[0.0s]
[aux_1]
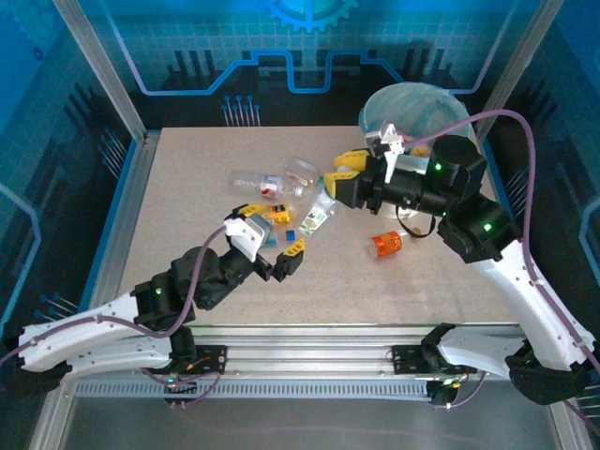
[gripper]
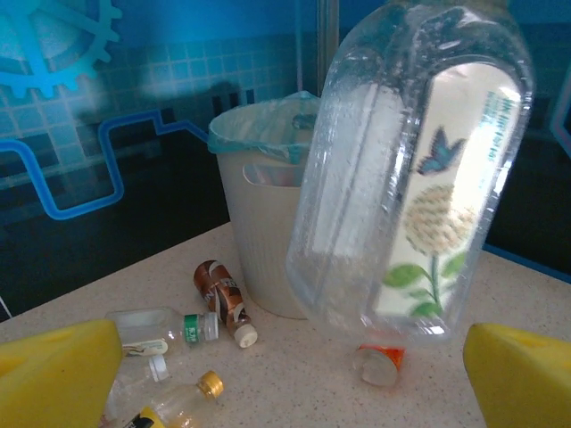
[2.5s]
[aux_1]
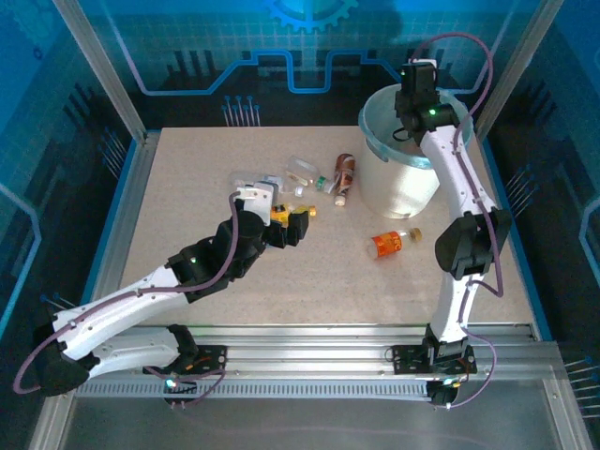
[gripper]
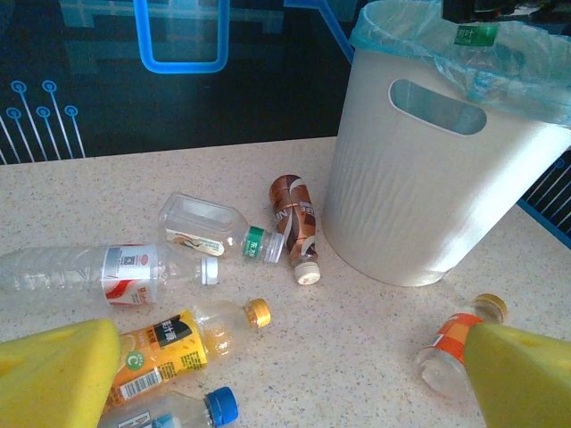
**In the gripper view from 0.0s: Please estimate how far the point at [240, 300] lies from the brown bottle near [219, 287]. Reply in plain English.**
About 0.040 m.

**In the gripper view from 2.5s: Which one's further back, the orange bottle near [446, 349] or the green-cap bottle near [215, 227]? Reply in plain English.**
The green-cap bottle is further.

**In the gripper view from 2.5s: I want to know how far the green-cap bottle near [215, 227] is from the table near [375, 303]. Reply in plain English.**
Looks like 0.232 m.

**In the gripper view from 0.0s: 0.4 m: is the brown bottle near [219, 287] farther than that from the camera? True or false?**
true

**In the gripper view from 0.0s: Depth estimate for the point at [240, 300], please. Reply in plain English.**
Roughly 0.558 m.

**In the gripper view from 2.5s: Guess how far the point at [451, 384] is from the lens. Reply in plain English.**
The point at [451, 384] sits about 0.360 m away.

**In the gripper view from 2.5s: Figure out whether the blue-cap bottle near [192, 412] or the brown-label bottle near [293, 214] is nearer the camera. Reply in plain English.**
the blue-cap bottle

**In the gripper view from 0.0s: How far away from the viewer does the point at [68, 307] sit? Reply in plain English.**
Close to 0.616 m.

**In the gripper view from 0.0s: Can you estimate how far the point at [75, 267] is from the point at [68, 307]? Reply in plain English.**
About 0.072 m, straight-line.

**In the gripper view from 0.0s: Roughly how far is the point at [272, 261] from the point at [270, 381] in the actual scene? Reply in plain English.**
0.162 m

